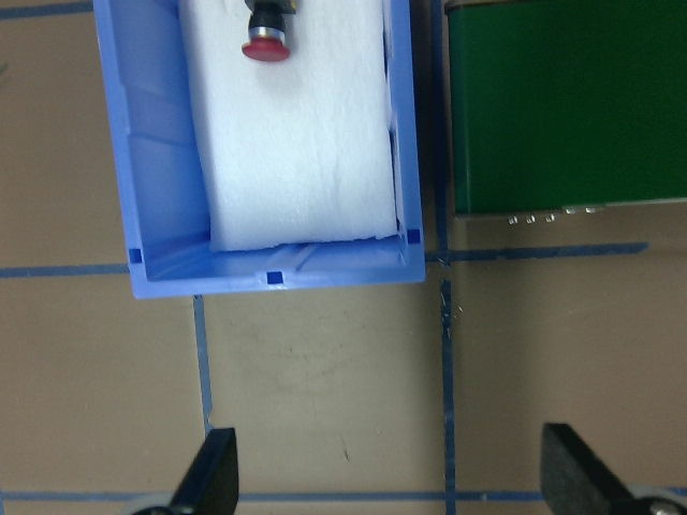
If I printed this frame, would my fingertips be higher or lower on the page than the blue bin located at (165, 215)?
lower
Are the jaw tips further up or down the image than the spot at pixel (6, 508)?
up
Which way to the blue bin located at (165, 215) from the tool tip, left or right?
left
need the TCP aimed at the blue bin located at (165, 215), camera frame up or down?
up
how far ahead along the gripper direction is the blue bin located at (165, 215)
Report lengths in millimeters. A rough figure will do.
201 mm
